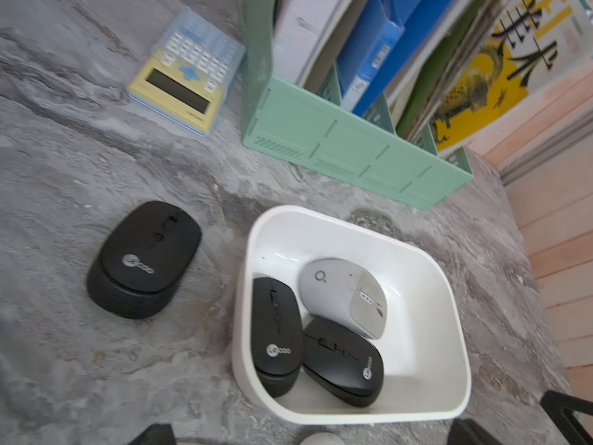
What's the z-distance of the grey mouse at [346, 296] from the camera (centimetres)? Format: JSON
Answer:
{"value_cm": 28.9}
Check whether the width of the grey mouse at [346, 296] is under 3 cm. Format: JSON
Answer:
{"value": false}
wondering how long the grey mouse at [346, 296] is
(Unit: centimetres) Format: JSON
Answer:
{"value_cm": 10.1}
